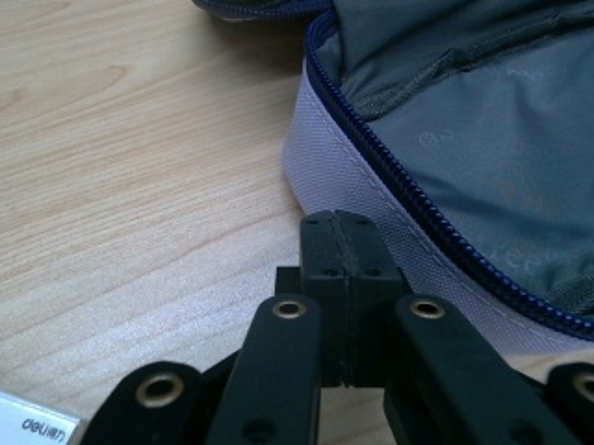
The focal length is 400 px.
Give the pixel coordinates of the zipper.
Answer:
(420, 223)

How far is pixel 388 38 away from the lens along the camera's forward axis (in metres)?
0.13

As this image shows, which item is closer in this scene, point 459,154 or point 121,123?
point 459,154

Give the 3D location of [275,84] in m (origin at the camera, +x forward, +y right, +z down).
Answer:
(0.161, -0.009, -0.056)

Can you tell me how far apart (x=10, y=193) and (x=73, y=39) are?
0.09 metres

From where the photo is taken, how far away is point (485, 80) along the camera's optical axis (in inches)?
5.91

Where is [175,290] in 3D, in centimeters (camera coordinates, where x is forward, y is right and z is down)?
(11.4, -3.5, 1.9)

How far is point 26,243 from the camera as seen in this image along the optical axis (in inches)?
4.83

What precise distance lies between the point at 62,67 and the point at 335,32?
0.12 m

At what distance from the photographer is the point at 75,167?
0.14 meters

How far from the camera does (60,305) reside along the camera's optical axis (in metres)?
0.11

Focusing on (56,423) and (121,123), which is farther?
(121,123)

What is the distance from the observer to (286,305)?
0.07 meters

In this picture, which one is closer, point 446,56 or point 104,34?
point 446,56

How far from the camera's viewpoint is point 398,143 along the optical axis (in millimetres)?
129

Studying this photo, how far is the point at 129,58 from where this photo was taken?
0.562 feet

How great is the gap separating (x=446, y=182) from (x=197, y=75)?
0.11 metres

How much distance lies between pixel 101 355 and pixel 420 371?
0.275 ft
